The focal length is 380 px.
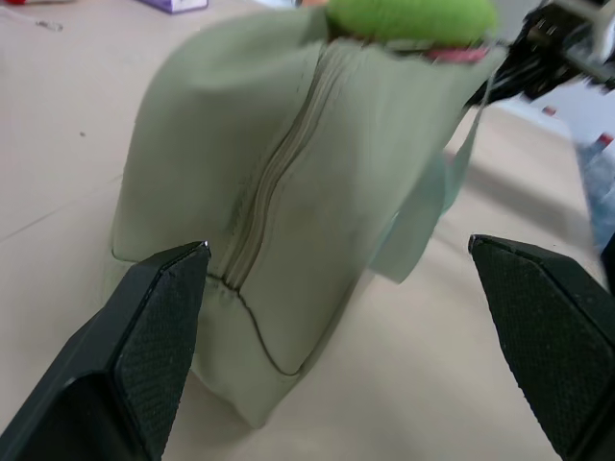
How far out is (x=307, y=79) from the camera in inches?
3.71

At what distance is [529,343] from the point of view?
0.076 m

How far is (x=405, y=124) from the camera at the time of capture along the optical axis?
0.337 feet

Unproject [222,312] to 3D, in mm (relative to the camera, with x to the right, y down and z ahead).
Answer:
(-27, 27, 122)

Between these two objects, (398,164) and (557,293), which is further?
(398,164)

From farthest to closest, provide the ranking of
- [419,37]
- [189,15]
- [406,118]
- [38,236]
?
[189,15]
[38,236]
[419,37]
[406,118]

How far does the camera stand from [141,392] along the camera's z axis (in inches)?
2.47

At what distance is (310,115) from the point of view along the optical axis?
0.306 feet

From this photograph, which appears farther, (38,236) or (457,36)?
(38,236)

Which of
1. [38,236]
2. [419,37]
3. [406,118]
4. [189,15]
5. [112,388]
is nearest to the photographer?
[112,388]

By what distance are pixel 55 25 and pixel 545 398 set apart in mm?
535

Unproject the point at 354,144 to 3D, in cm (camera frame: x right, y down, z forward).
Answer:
(1.2, -2.2, 9.7)

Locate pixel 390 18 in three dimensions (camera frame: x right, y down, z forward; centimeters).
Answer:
(2.9, -7.3, 12.9)

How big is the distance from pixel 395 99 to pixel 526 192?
0.393 metres

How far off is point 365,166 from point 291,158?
20 millimetres

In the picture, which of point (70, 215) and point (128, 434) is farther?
point (70, 215)

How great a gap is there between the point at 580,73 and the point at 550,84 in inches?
0.76

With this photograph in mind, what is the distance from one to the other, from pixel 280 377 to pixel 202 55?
0.366ft

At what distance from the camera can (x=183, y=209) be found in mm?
113

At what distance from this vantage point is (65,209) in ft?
0.775

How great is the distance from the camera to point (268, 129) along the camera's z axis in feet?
0.334

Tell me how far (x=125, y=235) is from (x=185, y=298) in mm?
49

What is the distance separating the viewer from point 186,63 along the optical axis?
0.104 metres
